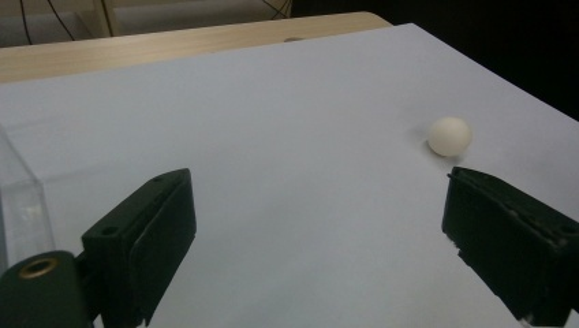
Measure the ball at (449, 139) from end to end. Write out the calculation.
Physical span ≈ 3.9 cm
Edge pixels: (449, 116), (449, 156)
Span in pixels = 156 − 116 = 40 px
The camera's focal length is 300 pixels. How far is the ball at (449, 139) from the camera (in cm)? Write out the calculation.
Depth = focal length × physical span / span in pixels = 300 × 3.9 / 40 = 29.2 cm
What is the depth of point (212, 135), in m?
0.264
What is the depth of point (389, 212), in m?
0.245
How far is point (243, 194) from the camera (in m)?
0.230
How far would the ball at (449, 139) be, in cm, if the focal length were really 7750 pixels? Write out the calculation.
Depth = focal length × physical span / span in pixels = 7750 × 3.9 / 40 = 755.6 cm
